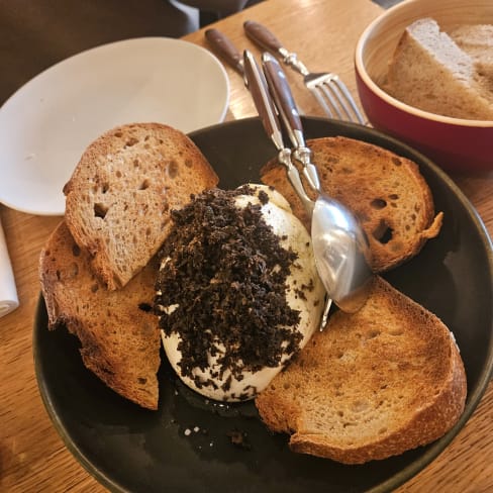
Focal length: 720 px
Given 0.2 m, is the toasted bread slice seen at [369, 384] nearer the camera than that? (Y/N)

N.

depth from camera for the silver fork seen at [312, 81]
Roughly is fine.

Close to 0.65 m.

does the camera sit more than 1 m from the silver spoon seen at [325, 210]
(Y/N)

N.

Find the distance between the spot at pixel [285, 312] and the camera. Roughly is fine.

Its depth is about 0.48 m.

